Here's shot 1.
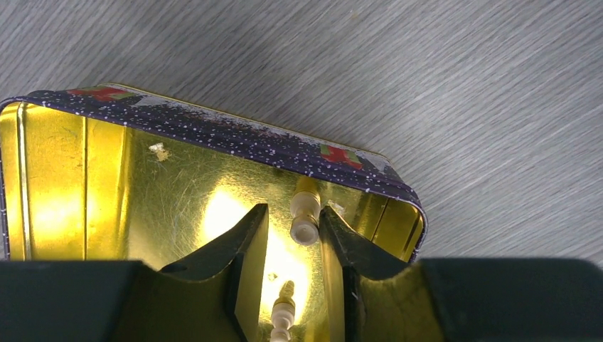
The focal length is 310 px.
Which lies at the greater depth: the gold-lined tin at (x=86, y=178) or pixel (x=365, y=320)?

The gold-lined tin at (x=86, y=178)

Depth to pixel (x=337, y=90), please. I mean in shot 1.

15.4 cm

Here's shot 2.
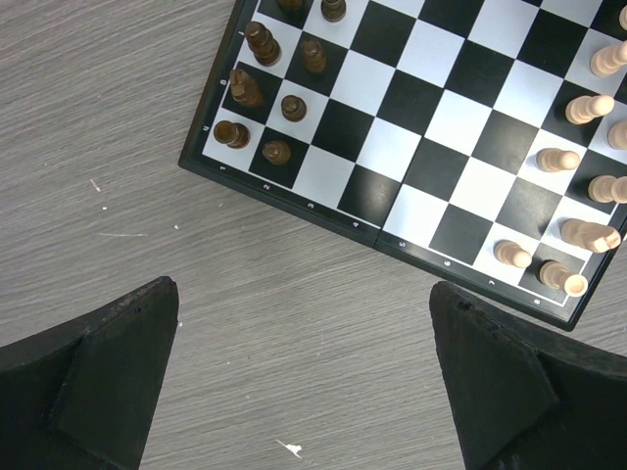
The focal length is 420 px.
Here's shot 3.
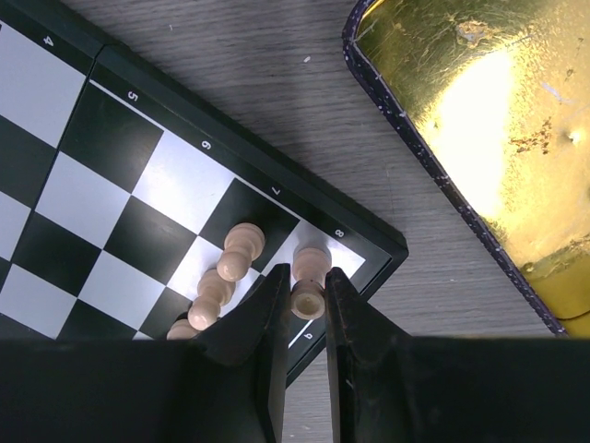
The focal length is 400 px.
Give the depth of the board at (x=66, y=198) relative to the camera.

17.0 cm

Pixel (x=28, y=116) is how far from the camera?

15.8 cm

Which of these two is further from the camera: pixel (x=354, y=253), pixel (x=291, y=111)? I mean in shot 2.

Pixel (x=354, y=253)

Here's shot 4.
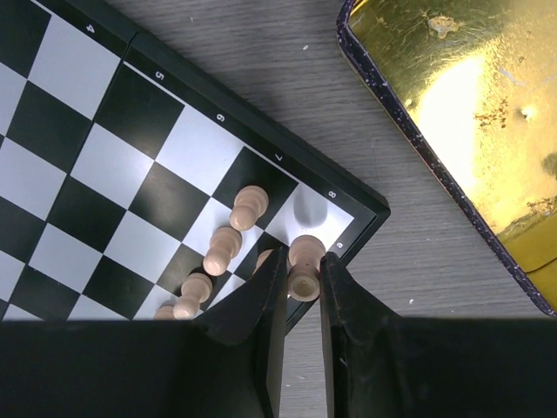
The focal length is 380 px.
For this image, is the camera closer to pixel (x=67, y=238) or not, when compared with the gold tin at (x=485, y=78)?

No

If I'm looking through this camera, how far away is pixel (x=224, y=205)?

19.1 cm

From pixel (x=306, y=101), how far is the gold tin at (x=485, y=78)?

8.4 cm

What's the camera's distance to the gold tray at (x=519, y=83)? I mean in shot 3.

14.6 cm

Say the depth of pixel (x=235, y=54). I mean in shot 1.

15.1 cm

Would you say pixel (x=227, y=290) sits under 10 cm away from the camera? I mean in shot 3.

No

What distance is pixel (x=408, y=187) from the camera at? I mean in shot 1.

12.0 cm

